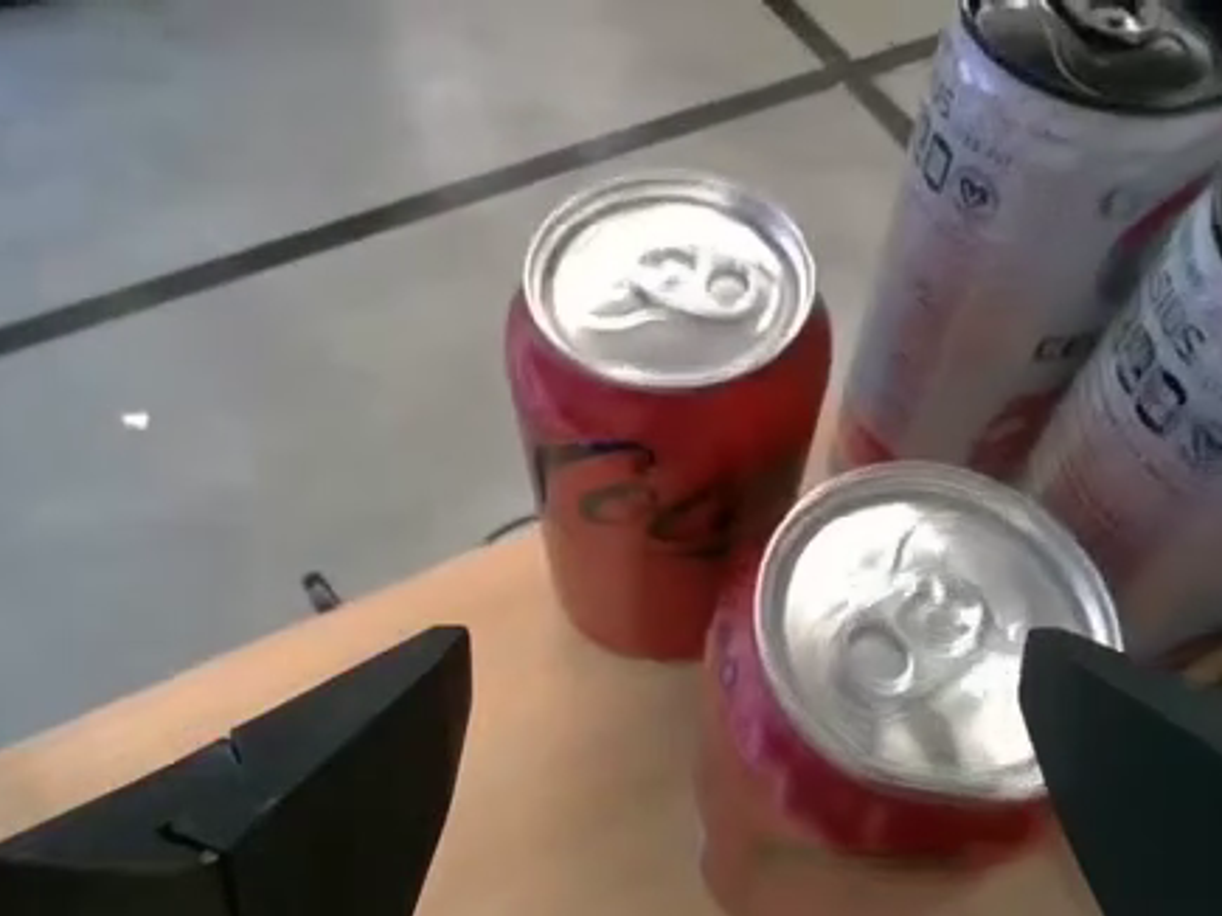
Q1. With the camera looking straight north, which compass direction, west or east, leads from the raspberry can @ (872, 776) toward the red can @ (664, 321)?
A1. west

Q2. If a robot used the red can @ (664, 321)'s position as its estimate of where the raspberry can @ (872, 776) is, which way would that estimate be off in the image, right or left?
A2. left

